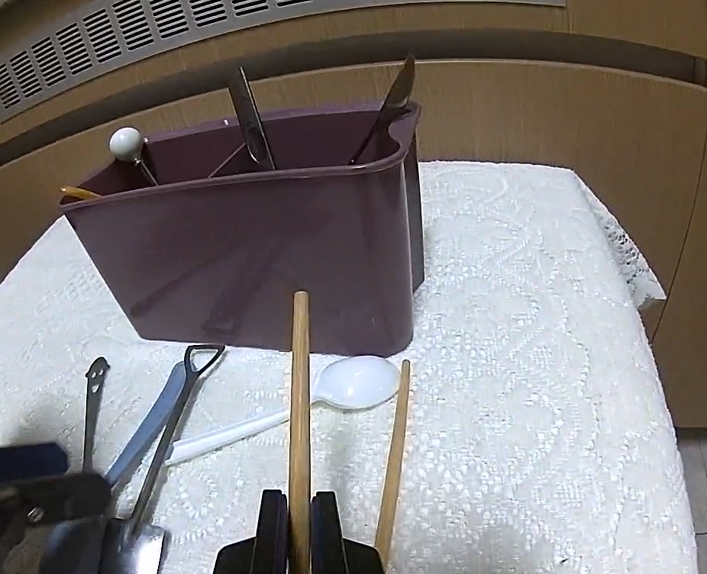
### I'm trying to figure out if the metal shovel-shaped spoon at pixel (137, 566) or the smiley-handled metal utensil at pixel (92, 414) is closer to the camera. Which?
Going with the metal shovel-shaped spoon.

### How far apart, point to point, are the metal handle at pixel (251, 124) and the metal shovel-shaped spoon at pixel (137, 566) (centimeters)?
Close to 23 centimeters.

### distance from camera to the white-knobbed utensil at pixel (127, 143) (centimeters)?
It's 26 centimeters away.

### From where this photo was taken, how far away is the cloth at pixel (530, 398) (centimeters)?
Roughly 21 centimeters.

